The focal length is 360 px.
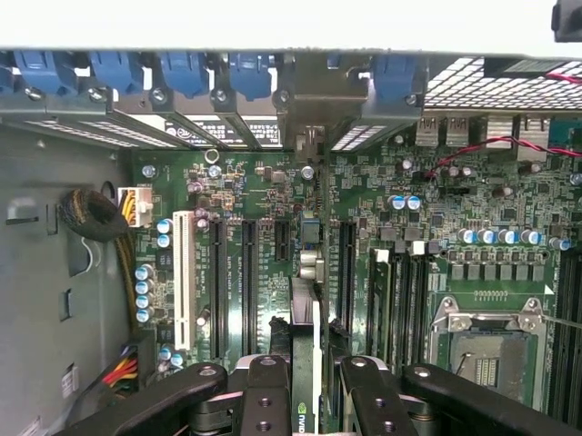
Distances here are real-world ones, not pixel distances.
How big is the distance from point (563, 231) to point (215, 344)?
0.775 ft

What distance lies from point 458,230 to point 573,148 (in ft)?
0.286

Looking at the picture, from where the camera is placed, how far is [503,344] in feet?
0.762

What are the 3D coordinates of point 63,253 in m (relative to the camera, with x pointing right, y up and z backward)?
(-0.109, -0.015, -0.170)

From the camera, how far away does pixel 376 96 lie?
113mm

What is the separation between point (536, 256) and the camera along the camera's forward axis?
0.228 m

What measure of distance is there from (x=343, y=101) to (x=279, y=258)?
4.98 inches

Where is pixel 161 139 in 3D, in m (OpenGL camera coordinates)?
(-0.066, 0.042, -0.183)

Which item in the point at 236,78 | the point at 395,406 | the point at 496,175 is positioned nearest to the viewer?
the point at 395,406

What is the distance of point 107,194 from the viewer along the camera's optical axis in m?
0.212

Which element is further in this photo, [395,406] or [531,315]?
[531,315]

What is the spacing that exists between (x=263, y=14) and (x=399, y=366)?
0.740ft

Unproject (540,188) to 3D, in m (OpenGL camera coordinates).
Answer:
(0.159, 0.021, -0.225)

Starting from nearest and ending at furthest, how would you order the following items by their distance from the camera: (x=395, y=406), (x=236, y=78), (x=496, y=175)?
(x=395, y=406) < (x=236, y=78) < (x=496, y=175)

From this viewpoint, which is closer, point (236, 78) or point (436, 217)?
point (236, 78)

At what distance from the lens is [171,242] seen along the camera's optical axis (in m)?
0.225

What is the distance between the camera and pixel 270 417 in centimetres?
7.7

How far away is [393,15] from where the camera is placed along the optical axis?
73mm

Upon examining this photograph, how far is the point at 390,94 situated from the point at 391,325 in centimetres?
16.7

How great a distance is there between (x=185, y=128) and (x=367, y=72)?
0.259 feet

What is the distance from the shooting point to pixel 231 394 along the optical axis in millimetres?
95

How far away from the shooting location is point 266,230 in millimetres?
228

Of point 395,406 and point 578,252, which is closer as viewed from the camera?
point 395,406
